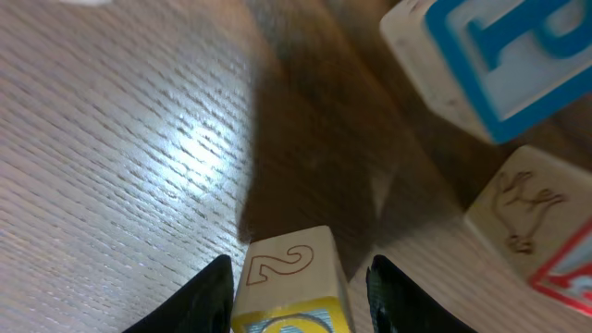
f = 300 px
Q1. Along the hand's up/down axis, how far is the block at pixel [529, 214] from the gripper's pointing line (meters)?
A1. 0.028 up

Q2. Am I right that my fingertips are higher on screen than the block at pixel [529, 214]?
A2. no

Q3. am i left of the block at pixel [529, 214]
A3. yes

